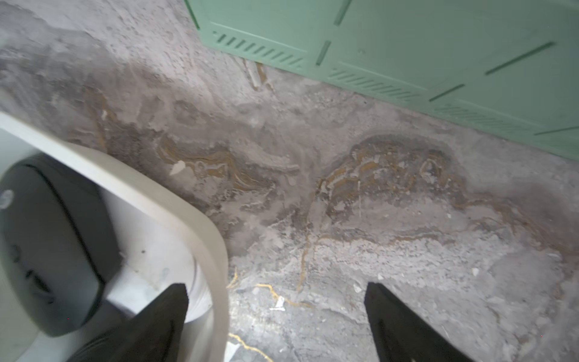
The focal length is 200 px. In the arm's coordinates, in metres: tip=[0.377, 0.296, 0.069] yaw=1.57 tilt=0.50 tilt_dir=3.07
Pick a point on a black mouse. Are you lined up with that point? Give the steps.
Black mouse: pixel (53, 250)
Spot straight below the gripper: (275, 254)
Error right in the image ≈ -0.104 m
Error up in the image ≈ 0.018 m
Image right, in the arm's axes = (cos(yaw), sin(yaw)) = (cos(1.57), sin(1.57)) = (0.001, 1.000)
Image up, in the arm's axes = (-sin(yaw), cos(yaw)) = (-1.000, 0.001)
Move = error right × image right + error up × image up = -0.104 × (0.001, 1.000) + 0.018 × (-1.000, 0.001) = (-0.018, -0.104) m
Target = tip + move = (0.377, 0.296) + (-0.018, -0.104) = (0.359, 0.192) m
Length of the move = √((-0.018)² + (-0.104)²) = 0.106 m
Lined up (within 0.02 m)? 0.106 ≥ 0.02, so no
